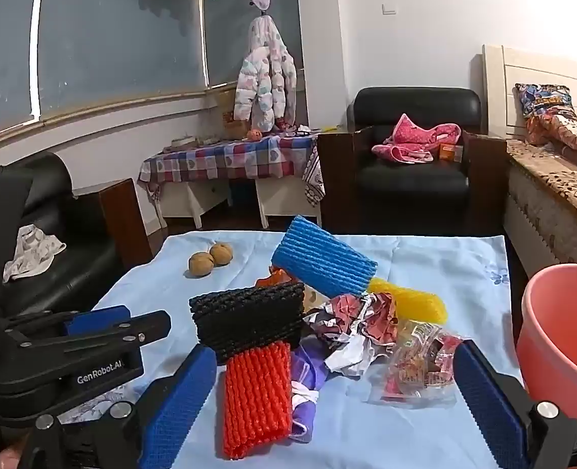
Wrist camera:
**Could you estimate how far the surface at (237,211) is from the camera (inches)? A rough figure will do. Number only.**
89

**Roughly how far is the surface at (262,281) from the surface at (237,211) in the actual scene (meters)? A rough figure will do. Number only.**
2.01

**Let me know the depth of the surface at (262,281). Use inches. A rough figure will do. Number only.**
12

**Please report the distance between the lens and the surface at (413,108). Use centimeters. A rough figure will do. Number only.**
166

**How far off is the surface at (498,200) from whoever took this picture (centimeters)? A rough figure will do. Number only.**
120

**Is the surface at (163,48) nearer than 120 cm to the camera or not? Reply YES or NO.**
NO.

